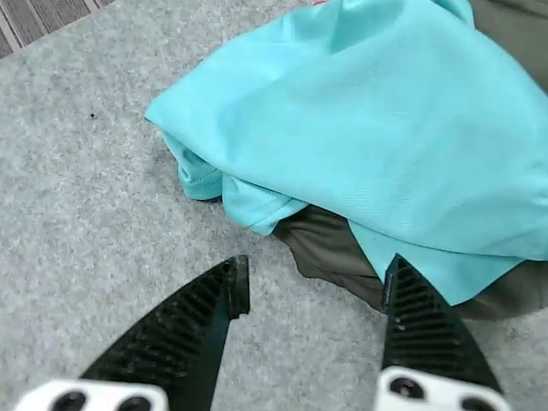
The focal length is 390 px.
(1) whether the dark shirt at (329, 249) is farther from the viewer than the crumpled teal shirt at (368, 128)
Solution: Yes.
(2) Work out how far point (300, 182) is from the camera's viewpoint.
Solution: 20.4cm.
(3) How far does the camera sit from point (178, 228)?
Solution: 27.2cm.
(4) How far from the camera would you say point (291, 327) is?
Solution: 26.1cm.
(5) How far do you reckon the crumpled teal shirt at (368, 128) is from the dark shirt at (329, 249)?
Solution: 7.4cm.
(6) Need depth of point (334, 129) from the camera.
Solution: 20.5cm.
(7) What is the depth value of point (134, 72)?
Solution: 28.8cm.
